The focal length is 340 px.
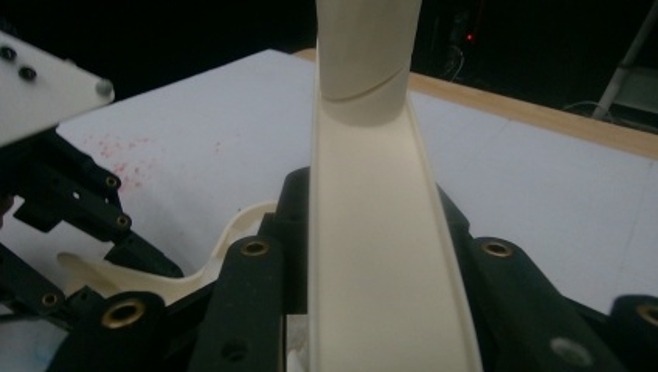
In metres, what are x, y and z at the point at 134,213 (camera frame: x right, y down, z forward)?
(-0.151, 0.021, 0.261)

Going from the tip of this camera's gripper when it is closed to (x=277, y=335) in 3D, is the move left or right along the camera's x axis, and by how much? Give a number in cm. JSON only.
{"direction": "left", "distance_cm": 1.7}

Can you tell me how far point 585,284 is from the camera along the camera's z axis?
0.199m

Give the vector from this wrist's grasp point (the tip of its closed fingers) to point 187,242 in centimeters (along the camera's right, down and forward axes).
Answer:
(-10.8, 3.3, 12.3)

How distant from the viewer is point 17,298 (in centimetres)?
13.0

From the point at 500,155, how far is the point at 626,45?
138.0cm

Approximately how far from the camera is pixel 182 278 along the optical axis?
183 millimetres

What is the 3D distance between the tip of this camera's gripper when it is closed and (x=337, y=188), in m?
0.028

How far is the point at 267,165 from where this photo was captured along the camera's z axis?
0.305m

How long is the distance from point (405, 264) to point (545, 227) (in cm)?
21.4

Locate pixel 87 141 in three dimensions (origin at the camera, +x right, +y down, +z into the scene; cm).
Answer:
(-25.1, -4.6, 35.0)

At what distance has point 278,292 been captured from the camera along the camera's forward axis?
0.060 metres

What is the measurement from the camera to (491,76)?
174.7 centimetres

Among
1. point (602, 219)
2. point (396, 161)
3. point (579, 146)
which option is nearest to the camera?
point (396, 161)

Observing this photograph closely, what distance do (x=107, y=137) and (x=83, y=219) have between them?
230 millimetres

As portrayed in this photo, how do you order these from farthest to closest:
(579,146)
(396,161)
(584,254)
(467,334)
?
(579,146)
(584,254)
(396,161)
(467,334)

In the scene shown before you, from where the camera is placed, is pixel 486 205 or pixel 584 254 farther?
pixel 486 205

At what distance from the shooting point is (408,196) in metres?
0.084

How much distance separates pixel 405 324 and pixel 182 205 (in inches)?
9.56

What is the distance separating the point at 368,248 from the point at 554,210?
0.776ft

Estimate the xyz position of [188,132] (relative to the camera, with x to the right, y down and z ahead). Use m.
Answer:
(-0.148, -0.056, 0.357)

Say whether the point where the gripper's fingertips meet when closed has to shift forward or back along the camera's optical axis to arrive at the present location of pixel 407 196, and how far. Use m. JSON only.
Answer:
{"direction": "back", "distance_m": 0.029}

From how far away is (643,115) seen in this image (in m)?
1.274

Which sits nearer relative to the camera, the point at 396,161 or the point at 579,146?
the point at 396,161

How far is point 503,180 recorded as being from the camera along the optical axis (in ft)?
0.910

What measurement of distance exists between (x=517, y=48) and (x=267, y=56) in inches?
58.67

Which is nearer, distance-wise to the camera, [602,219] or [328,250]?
[328,250]
